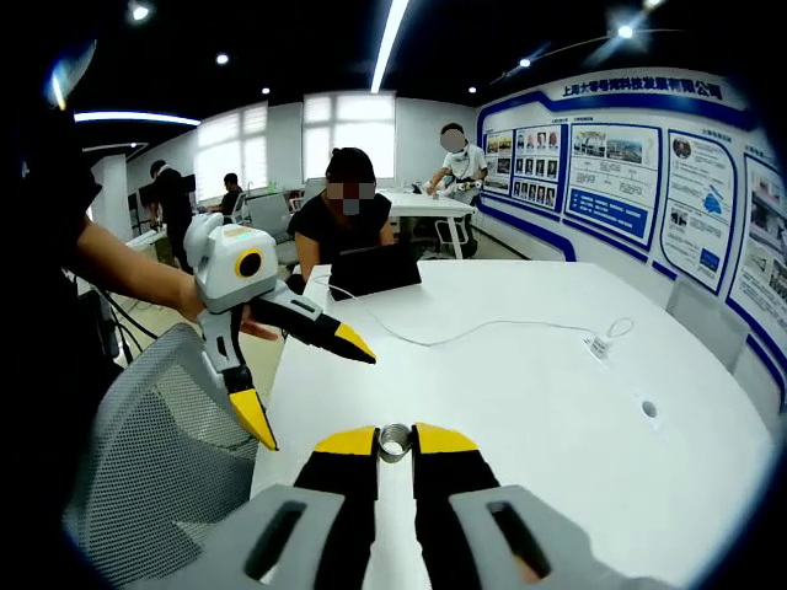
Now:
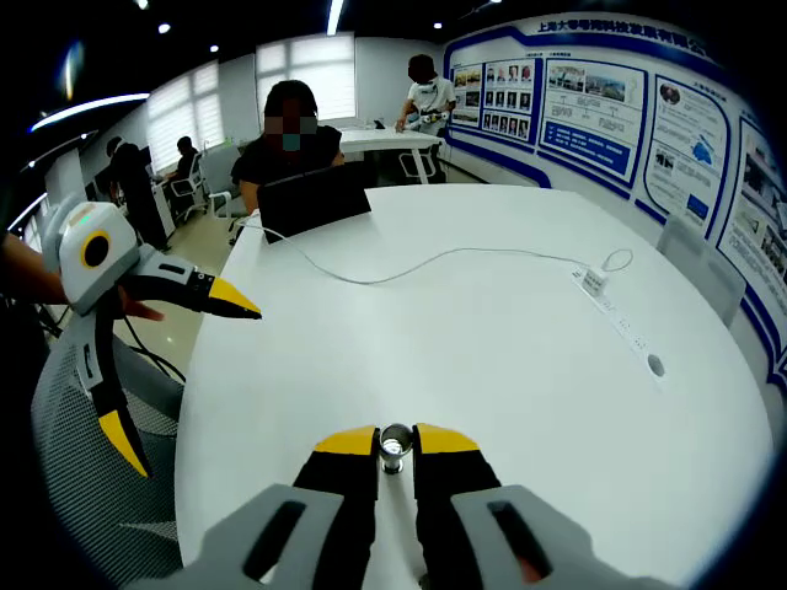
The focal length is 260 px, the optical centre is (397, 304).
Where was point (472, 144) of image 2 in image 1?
[503, 212]
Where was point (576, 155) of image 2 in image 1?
[598, 222]
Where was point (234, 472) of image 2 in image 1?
hidden
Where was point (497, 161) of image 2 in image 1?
[525, 229]
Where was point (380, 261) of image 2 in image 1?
[434, 327]
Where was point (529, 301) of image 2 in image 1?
[547, 363]
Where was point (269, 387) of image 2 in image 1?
[353, 414]
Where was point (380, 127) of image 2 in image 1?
[417, 191]
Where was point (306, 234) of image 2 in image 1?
[371, 296]
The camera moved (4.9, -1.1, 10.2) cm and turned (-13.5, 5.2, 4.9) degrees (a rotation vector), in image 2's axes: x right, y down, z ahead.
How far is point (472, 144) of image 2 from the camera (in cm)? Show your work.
Same point in image 1: (503, 212)
Lens distortion: too large to triangulate
Estimated depth ≈ 317.8 cm
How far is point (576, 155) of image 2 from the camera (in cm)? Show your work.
Same point in image 1: (598, 222)
Lens distortion: too large to triangulate
Estimated depth ≈ 163.4 cm
